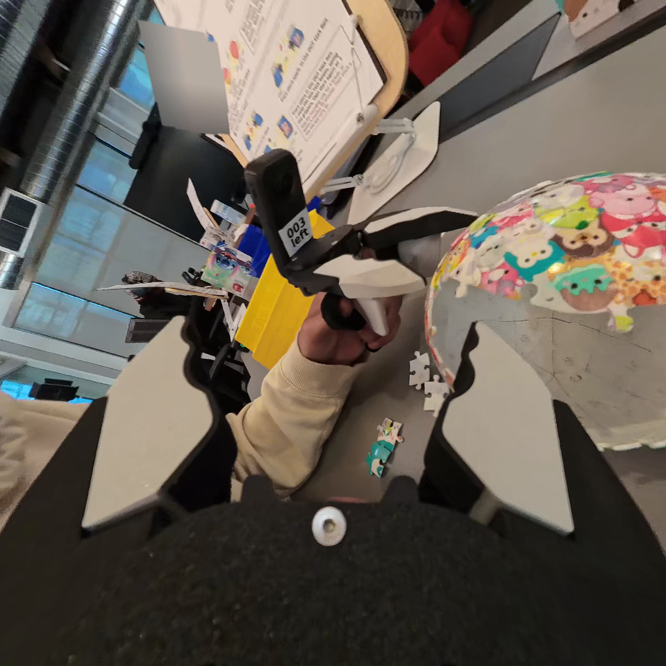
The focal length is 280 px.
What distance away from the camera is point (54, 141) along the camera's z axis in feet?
10.688

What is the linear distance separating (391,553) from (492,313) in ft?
0.328

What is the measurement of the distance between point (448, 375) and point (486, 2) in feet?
9.771

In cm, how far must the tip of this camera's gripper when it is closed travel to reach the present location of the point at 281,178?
14.8

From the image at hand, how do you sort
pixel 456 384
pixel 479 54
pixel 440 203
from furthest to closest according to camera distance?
pixel 479 54 > pixel 440 203 > pixel 456 384

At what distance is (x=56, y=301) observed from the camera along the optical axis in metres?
4.186

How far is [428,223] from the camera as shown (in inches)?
8.15

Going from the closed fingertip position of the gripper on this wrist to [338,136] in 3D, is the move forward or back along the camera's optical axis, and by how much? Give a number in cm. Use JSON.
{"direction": "forward", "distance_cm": 25.4}

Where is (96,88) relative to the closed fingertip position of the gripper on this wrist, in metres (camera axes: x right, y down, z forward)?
(-2.860, -2.951, 3.243)

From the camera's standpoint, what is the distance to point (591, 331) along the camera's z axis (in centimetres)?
9.4

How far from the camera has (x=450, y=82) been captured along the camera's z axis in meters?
0.476

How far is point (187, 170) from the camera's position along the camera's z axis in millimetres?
3239

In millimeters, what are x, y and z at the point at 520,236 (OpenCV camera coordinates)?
(72, -37, 108)

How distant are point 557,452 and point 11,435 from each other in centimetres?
43.6

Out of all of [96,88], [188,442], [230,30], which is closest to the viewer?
[188,442]

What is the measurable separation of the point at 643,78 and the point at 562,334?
0.285 metres

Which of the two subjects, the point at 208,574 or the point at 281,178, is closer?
the point at 208,574

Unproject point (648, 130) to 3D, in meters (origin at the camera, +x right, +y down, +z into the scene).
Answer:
(0.231, -0.149, 0.205)

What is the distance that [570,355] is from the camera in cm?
10.1

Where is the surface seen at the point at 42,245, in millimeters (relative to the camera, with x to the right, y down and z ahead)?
(-4026, -1208, 3868)

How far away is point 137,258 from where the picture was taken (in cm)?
448.6

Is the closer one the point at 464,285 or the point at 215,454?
the point at 215,454

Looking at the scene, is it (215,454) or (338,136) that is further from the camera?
(338,136)

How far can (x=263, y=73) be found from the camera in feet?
1.351

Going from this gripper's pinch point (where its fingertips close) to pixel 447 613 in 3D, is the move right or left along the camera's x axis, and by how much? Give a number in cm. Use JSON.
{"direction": "right", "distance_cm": 1.7}

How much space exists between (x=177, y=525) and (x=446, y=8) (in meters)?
2.852

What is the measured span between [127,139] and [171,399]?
572.3 centimetres
